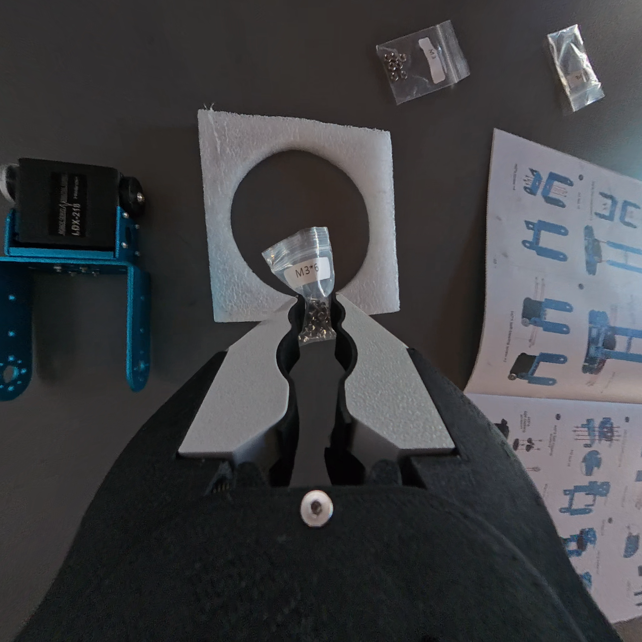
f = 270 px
**does the spot at pixel 343,11 exceed 37 centimetres in distance from the camera
True or false?**
False.

**Next, the distance between the spot at pixel 213,129 and the spot at pixel 429,93.**
Approximately 15.6 centimetres.

**Need depth of the spot at pixel 542,213 from the camera.**
Approximately 22.0 centimetres.

**Give me the depth of the spot at pixel 213,129.**
Approximately 15.0 centimetres.

**From the camera's point of view, is the spot at pixel 492,113 or the spot at pixel 55,142 farther away?**
The spot at pixel 492,113.

**From the camera, how far is the spot at pixel 429,93?**
Approximately 19.4 centimetres.

**Could you estimate how far the spot at pixel 411,453 is from the camera?**
Approximately 6.4 centimetres.

